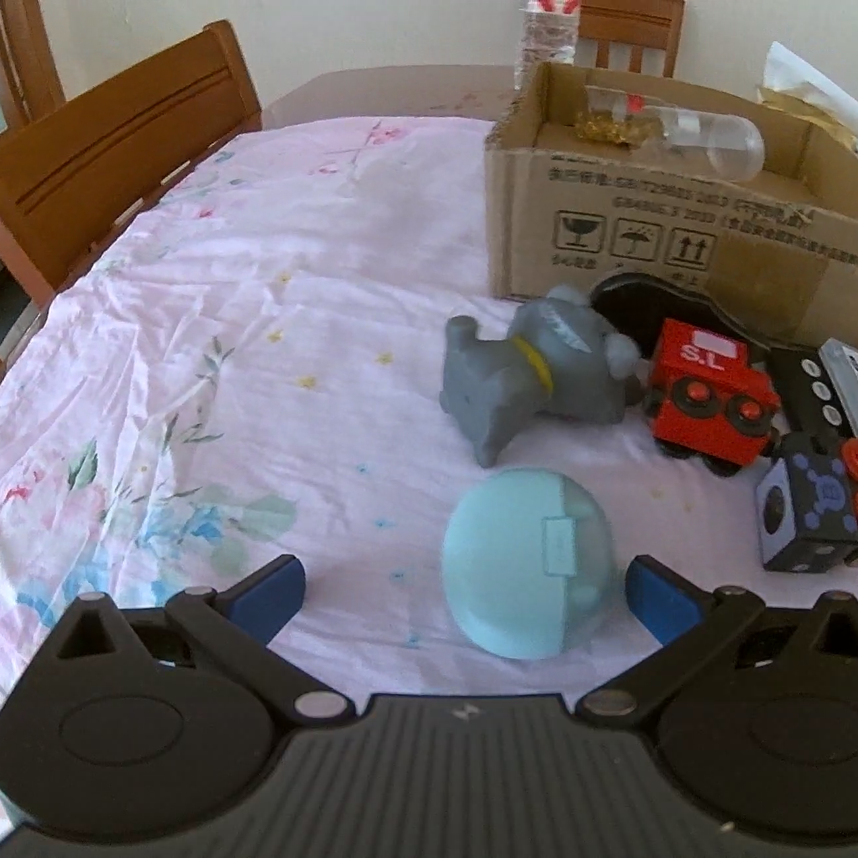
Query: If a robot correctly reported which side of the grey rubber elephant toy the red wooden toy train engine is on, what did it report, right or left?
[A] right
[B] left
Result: [A]
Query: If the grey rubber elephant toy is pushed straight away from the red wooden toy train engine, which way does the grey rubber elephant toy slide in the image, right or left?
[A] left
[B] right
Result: [A]
